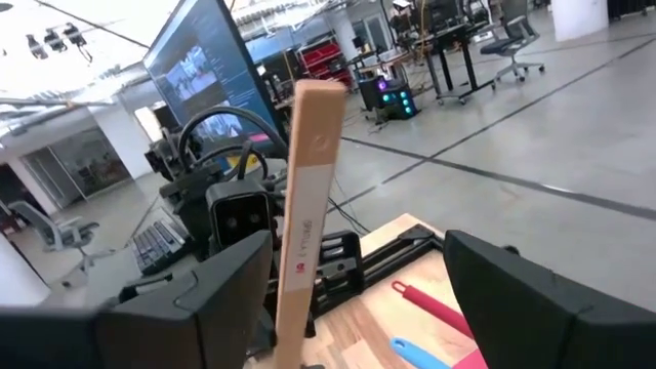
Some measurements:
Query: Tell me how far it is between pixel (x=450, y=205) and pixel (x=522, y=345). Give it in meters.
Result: 2.55 m
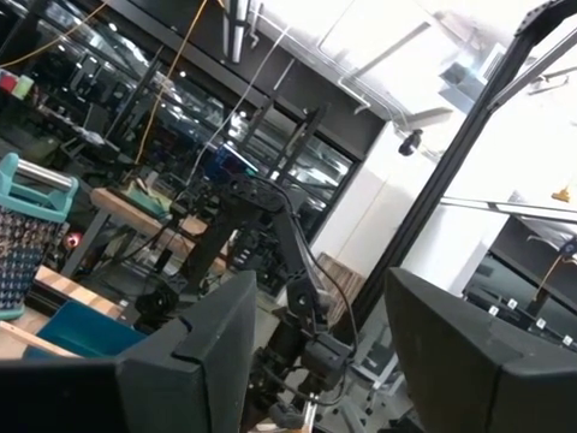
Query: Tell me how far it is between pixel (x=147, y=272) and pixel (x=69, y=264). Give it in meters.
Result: 0.95 m
